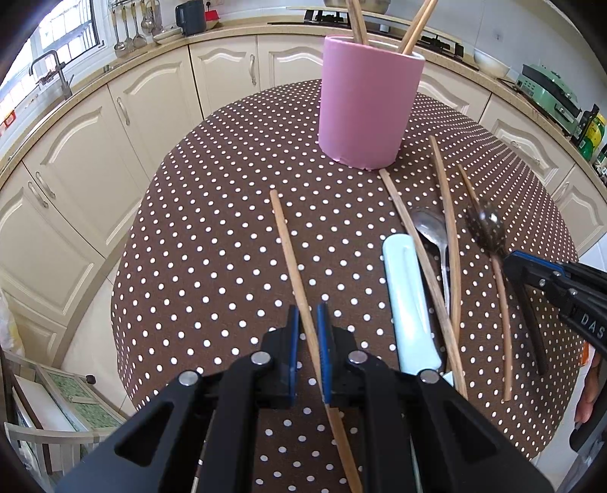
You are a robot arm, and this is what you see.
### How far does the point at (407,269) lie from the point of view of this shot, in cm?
13.0 centimetres.

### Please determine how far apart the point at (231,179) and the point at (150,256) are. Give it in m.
0.090 metres.

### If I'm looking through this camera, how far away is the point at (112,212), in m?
0.754 metres.

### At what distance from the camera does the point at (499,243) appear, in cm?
15.0 centimetres.

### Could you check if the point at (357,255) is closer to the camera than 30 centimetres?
Yes.

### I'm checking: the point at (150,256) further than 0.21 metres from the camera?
No.

